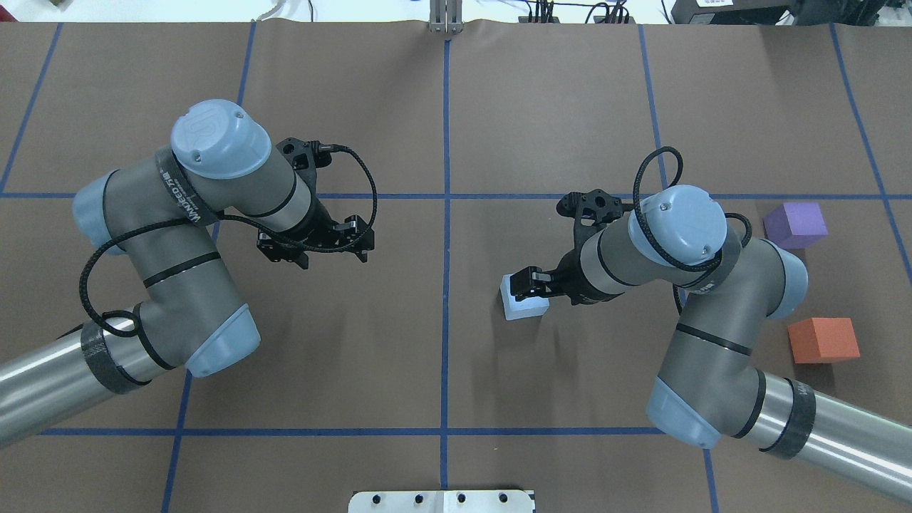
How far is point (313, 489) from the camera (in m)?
0.727
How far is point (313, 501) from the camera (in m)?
0.721
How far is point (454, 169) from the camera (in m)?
0.918
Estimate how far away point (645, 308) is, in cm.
82.9
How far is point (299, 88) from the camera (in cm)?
97.9
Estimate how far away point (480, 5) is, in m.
1.202
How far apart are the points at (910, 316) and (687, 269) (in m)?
0.637
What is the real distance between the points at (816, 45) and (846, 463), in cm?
92.4
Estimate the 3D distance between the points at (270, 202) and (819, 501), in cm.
86.5
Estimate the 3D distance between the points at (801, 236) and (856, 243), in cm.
14.2
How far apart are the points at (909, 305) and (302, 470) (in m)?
1.018
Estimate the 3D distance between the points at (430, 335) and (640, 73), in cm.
67.3
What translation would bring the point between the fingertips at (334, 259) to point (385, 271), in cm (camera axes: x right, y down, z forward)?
6.2, 2.1, 10.4
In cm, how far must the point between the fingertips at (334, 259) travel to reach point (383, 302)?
12.4
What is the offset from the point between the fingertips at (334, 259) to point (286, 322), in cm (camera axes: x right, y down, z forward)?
-9.6, 10.3, 6.7
